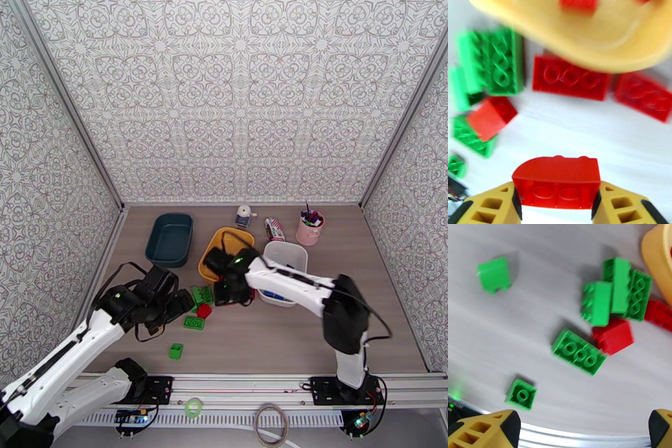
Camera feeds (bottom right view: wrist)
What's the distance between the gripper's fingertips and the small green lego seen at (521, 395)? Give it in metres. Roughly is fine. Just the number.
0.14
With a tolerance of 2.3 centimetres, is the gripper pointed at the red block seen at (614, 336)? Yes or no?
No.
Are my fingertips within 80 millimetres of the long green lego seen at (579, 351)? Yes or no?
No.
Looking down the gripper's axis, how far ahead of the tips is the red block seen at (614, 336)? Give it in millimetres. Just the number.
121
